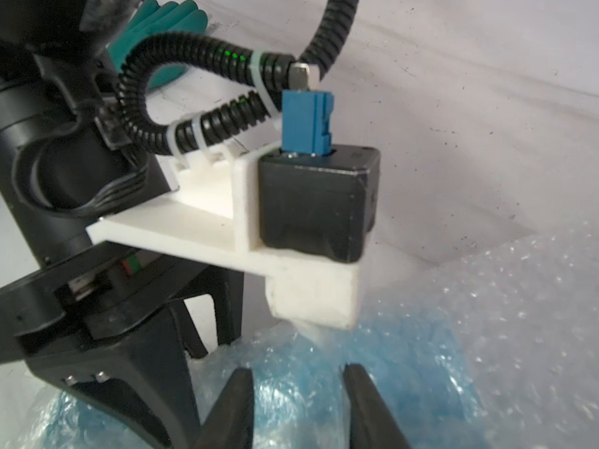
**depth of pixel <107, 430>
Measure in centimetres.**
14.0 centimeters

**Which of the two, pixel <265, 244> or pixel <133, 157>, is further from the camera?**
pixel <133, 157>

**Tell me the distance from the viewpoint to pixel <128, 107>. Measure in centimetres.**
11.3 centimeters

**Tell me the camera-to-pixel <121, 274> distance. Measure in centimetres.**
10.7 centimeters

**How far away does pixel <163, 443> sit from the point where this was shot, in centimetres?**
13.6 centimeters

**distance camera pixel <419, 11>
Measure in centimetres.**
33.3 centimeters

